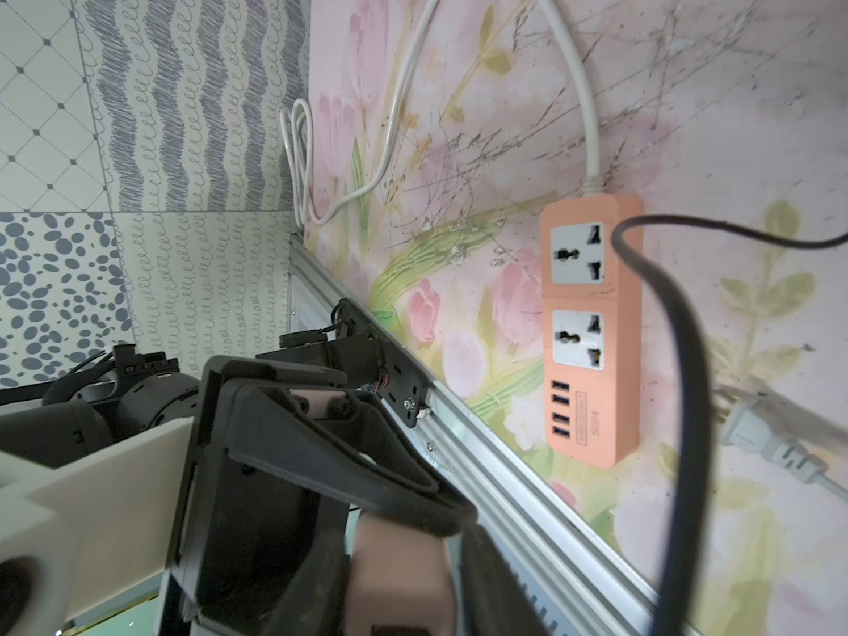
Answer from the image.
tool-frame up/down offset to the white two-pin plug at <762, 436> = 39 millimeters down
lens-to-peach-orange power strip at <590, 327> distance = 236 millimeters
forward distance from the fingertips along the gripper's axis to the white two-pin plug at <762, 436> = 84 millimeters
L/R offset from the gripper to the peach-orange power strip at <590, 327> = 117 millimeters right
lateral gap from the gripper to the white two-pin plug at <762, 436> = 177 millimeters right
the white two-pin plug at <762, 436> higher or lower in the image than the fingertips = higher
